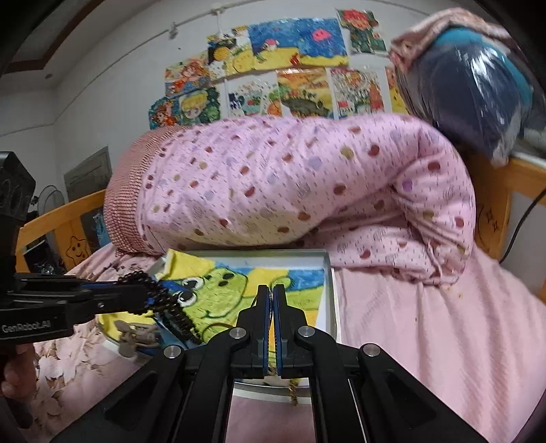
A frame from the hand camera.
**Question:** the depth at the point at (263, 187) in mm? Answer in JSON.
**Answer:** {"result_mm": 311}

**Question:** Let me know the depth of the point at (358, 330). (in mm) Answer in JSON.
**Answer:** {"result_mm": 225}

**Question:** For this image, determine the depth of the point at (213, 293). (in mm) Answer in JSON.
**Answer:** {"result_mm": 344}

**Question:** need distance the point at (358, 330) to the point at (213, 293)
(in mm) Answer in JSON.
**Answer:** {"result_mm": 238}

